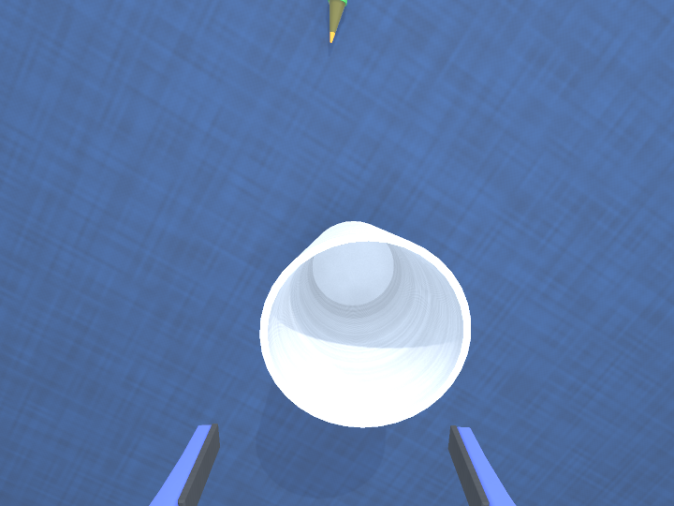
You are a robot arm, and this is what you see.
How far off is point (557,260) from the cup at (364,327)?
Answer:
136 mm
I'm trying to figure out if point (373,486) or point (647,69) is closer to the camera. Which?
Answer:
point (647,69)
What's the camera depth reading for the cup at (364,327)?
Answer:
226 mm
Depth estimate for point (557,260), please.
Answer:
249 mm
Tell me the distance from the viewpoint to point (645,36).
Answer:
217 mm
What depth would a depth sensor at the camera report for point (140,384)?
Answer:
269 mm
Can you tell how far point (568,3) is from the camera?
Answer:
213 mm
